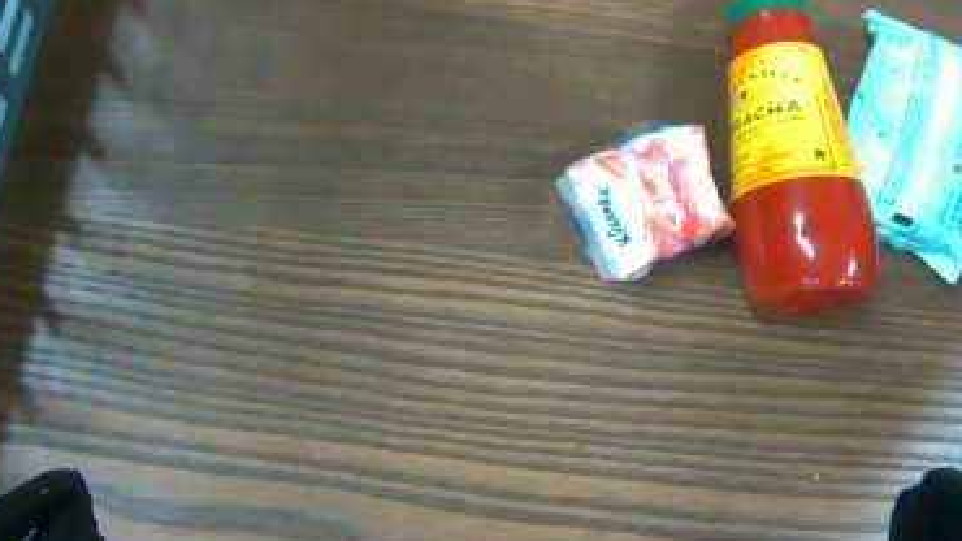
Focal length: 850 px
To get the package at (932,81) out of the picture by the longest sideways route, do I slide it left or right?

left

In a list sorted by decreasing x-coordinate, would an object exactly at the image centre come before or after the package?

after

